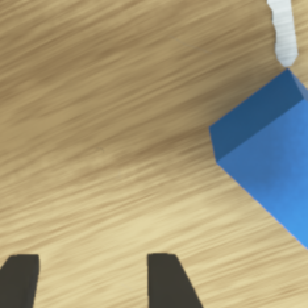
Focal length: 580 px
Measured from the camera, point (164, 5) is 15.8 centimeters away.
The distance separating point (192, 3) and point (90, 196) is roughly 7.5 centimeters.
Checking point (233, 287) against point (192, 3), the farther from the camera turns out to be point (233, 287).
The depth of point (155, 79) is 17.1 centimeters.
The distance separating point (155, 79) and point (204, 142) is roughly 2.7 centimeters.
